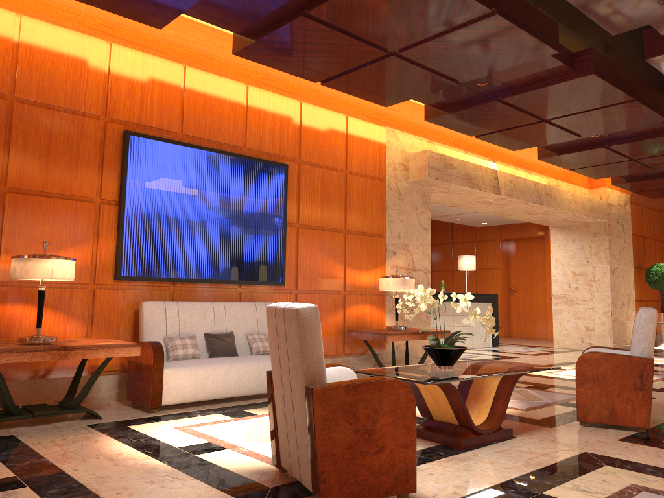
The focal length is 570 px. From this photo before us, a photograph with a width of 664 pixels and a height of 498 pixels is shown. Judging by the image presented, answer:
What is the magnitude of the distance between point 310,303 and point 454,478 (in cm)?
396

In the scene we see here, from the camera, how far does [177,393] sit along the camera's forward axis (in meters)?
5.00

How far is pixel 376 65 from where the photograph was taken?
568cm

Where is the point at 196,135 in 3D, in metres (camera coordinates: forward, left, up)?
(6.17, 1.45, 0.97)

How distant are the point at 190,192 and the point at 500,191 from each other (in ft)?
18.4

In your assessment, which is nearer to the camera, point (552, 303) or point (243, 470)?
point (243, 470)

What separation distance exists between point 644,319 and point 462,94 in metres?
3.27

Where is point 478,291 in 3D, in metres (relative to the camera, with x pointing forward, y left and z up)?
(16.11, -4.12, -1.84)

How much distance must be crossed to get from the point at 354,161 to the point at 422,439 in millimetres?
4389

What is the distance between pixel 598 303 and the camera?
487 inches

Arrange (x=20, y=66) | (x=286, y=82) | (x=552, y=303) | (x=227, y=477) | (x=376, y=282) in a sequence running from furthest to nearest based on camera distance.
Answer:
(x=552, y=303), (x=376, y=282), (x=286, y=82), (x=20, y=66), (x=227, y=477)

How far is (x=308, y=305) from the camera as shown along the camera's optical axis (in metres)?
2.85

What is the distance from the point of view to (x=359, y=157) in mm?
7831

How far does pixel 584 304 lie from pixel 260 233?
889cm

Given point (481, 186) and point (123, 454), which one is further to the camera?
point (481, 186)

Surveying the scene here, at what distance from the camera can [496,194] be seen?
31.2 ft

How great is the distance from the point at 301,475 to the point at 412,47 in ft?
12.6

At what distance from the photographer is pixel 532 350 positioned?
465 inches

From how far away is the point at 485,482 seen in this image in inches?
125

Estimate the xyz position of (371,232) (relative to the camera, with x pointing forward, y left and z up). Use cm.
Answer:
(786, -54, -9)

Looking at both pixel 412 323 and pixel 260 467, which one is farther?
pixel 412 323

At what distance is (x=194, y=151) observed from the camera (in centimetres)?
608

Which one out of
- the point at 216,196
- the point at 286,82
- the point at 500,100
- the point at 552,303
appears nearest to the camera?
the point at 216,196
